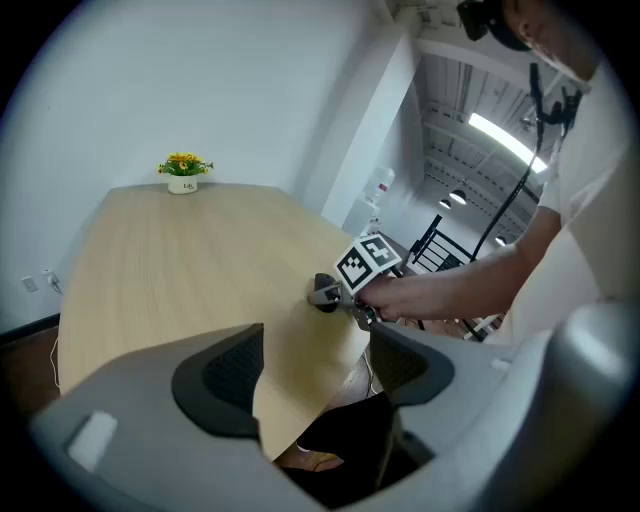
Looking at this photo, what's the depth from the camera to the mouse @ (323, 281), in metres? ~0.368 m.
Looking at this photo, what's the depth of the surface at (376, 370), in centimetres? ~7.8 cm.
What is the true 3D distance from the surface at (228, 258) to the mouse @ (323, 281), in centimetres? ~24.1 cm.
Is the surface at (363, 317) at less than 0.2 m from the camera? No.
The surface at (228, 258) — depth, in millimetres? ~335 mm.
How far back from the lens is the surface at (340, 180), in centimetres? ~115.4 cm.
